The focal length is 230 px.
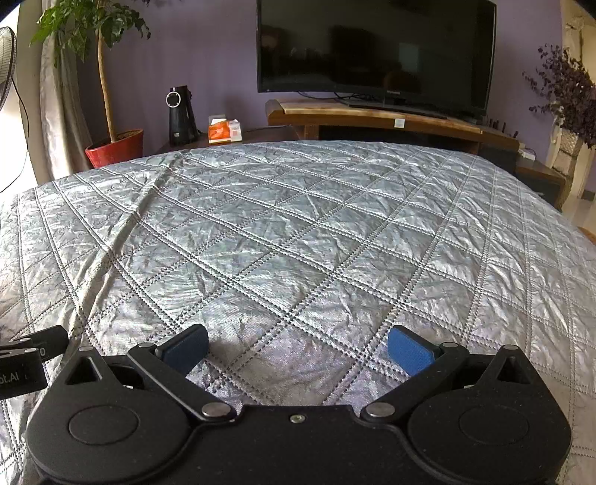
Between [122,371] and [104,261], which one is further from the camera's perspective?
[104,261]

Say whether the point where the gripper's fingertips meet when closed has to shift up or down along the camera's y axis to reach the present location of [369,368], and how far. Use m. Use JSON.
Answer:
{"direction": "down", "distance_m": 0.030}

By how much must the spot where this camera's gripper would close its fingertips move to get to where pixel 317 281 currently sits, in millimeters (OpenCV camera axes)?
(14, -15, 44)

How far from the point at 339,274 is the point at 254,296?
68mm

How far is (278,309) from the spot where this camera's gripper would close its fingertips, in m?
0.027

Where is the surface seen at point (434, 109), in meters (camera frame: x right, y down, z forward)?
(0.635, -0.661, 0.790)

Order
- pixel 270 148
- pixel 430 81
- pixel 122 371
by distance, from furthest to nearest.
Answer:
pixel 430 81 → pixel 270 148 → pixel 122 371

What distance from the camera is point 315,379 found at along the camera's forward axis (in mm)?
115

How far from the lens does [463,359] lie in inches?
2.60

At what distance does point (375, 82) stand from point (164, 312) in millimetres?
956

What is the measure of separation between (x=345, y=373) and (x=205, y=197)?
0.841 feet

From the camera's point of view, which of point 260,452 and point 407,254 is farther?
point 407,254

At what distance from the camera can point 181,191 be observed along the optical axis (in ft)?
0.965

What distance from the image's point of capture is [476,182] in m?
0.357

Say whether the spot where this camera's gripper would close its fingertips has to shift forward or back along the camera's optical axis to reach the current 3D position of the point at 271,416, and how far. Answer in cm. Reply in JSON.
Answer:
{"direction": "back", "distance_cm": 8.0}

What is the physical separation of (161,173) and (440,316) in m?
0.441

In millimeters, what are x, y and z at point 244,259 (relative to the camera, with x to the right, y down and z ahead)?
(-44, 6, 189)

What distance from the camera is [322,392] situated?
0.109 m

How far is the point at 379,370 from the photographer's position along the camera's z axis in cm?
11.7

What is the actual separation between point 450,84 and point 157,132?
1.505m

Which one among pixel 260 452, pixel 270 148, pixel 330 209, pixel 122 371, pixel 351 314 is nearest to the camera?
pixel 260 452

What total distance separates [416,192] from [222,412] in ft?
1.119

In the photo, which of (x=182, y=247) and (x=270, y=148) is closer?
(x=182, y=247)

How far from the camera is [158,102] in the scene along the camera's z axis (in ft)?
2.973

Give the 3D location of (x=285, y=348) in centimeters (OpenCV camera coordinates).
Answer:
(-0.7, 5.7, 13.0)

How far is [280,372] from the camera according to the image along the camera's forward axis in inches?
4.67

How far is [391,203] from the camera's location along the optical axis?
26.8 centimetres
